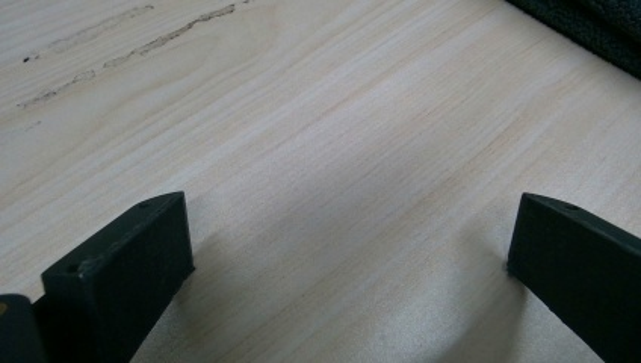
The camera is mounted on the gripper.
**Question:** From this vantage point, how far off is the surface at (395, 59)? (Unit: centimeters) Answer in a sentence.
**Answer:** The camera sees the surface at (395, 59) at a depth of 13.6 cm.

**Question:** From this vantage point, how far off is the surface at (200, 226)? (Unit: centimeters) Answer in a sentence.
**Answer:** The camera sees the surface at (200, 226) at a depth of 10.4 cm.

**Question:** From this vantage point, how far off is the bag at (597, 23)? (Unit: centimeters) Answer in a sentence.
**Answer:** The camera sees the bag at (597, 23) at a depth of 13.6 cm.

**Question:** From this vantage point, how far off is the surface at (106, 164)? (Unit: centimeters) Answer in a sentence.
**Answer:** The camera sees the surface at (106, 164) at a depth of 11.3 cm.

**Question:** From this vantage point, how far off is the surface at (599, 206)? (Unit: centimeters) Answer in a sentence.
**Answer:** The camera sees the surface at (599, 206) at a depth of 10.7 cm.

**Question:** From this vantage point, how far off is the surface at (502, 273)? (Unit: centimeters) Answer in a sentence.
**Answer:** The camera sees the surface at (502, 273) at a depth of 9.7 cm.

